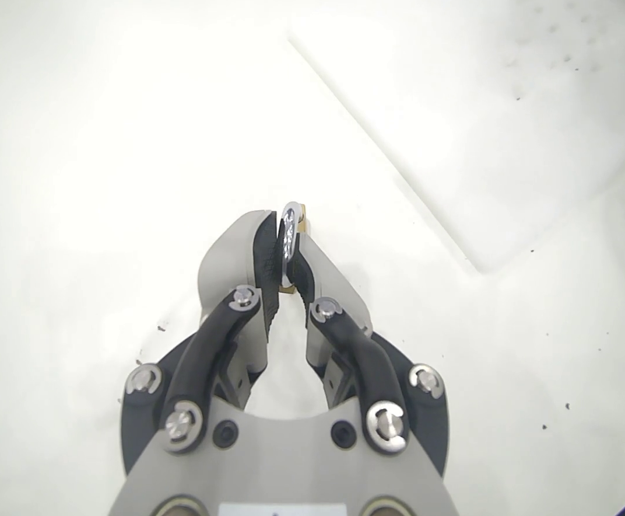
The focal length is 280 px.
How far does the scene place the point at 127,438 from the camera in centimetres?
6.1

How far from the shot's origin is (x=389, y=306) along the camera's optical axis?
0.169m

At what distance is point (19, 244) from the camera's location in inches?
6.39

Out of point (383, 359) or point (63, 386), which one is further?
point (63, 386)

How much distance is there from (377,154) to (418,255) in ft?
0.218

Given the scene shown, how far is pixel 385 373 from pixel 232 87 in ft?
0.613

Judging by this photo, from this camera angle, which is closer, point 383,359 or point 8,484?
point 383,359

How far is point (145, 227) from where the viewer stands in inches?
6.54

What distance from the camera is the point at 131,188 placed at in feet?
0.547

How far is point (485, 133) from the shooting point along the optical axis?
0.174 meters

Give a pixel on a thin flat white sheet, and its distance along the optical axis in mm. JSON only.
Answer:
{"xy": [511, 137], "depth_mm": 175}

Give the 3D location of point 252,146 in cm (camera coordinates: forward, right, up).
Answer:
(17.1, -3.8, 7.1)

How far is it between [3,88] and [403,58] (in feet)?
0.960

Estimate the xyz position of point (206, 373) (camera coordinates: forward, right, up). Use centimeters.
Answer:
(7.1, -2.7, -3.0)

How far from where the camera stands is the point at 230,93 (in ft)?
0.564

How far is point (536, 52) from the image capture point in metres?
0.178

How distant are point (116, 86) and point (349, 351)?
0.224 m
